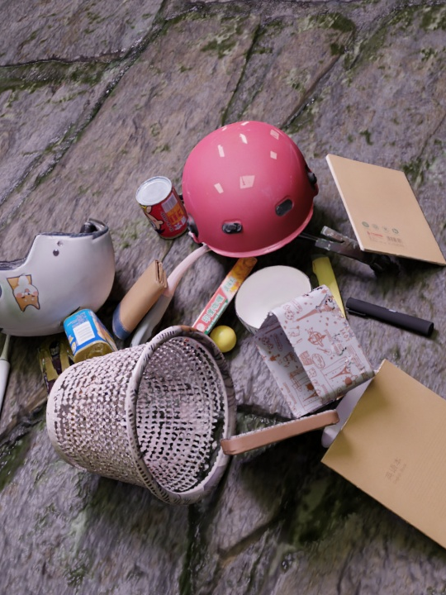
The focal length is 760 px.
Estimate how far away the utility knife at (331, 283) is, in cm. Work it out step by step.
Edge pixels: (325, 255), (345, 318)
Real size parallel to the image plane ≈ 9.9 cm
Size in the image = √((345 - 325)² + (318 - 255)²) = 66 px
Distance from the camera = focal length × real size / size in the image = 760 × 9.9 / 66 = 114.0 cm
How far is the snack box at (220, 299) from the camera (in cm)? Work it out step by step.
Edge pixels: (250, 257), (199, 331)
Real size parallel to the image plane ≈ 13.8 cm
Size in the image = √((250 - 199)² + (331 - 257)²) = 90 px
Distance from the camera = focal length × real size / size in the image = 760 × 13.8 / 90 = 116.5 cm
